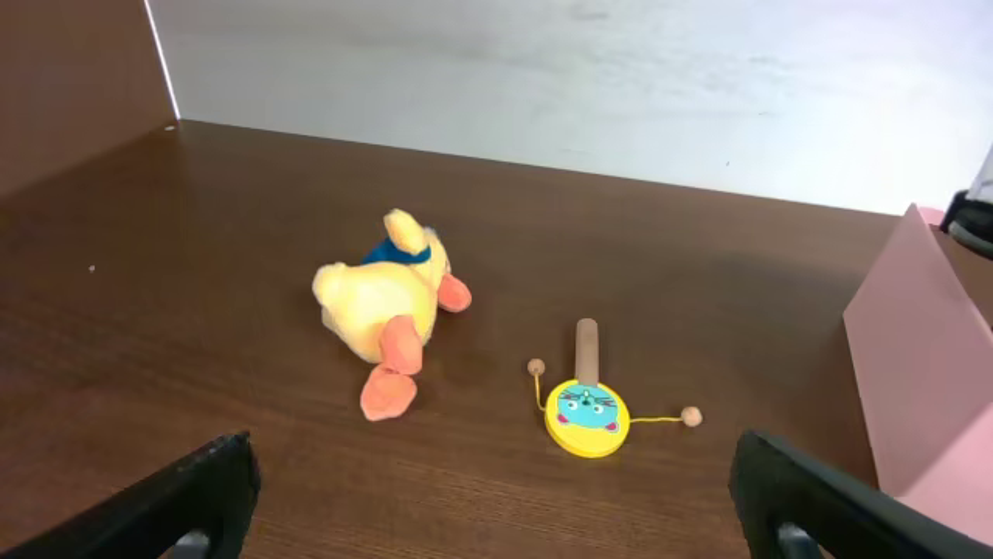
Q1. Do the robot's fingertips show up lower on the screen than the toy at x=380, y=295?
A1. yes

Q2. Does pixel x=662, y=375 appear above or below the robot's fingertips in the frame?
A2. above

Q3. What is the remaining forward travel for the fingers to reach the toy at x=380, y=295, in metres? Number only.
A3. 0.199

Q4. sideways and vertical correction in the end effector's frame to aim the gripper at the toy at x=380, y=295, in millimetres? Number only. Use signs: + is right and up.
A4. -71, -70

